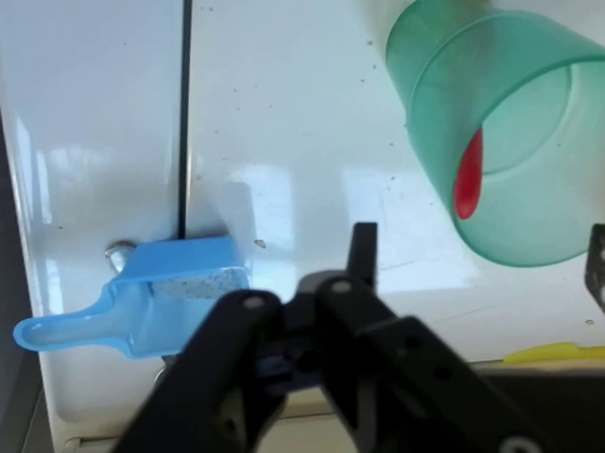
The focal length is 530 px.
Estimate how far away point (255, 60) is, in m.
0.284
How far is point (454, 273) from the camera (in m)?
0.413
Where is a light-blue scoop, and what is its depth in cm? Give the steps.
Location: (154, 315)
Edges: (124, 247), (136, 359)
Apparent size = √((136 - 124)² + (359 - 247)²) = 113 px
Real size ≈ 6.8 cm
Distance = focal length · real size / apparent size = 530 · 6.8 / 113 = 31.9 cm
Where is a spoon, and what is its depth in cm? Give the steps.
Location: (469, 179)
Edges: (464, 219), (472, 136)
Apparent size = √((472 - 464)² + (219 - 136)²) = 83 px
Real size ≈ 2.9 cm
Distance = focal length · real size / apparent size = 530 · 2.9 / 83 = 18.5 cm
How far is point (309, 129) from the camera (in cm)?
31.4
